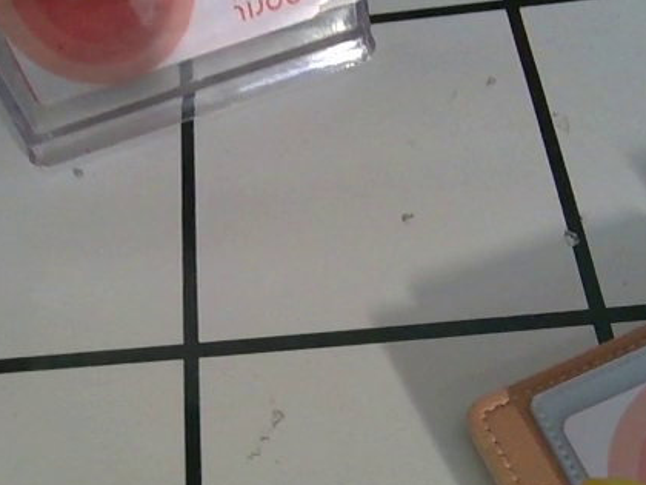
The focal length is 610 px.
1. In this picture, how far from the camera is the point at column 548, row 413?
5.4 inches
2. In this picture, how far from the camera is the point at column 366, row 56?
7.3 inches
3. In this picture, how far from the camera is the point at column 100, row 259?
6.3 inches
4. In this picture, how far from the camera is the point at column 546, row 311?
6.0 inches
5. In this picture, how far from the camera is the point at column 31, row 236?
6.4 inches
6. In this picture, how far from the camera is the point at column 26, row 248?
6.3 inches
